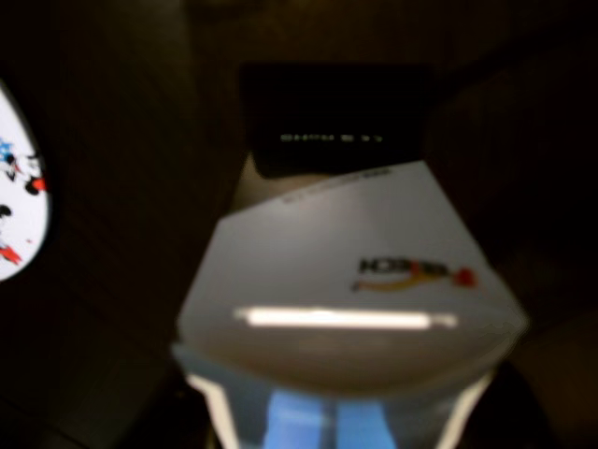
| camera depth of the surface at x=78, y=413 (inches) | 8.1 |
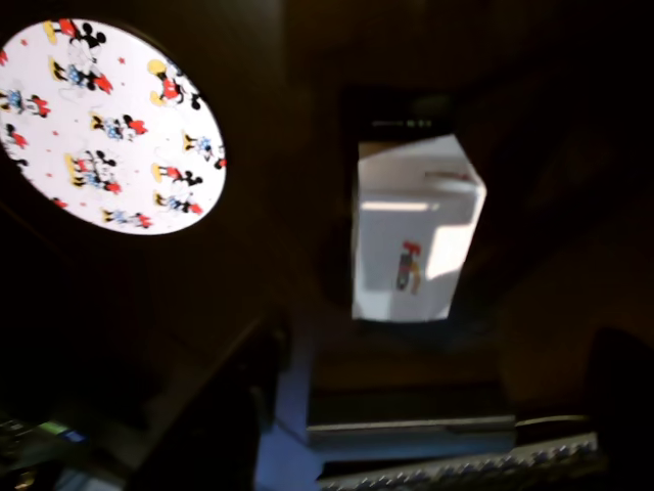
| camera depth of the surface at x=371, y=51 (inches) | 5.2 |
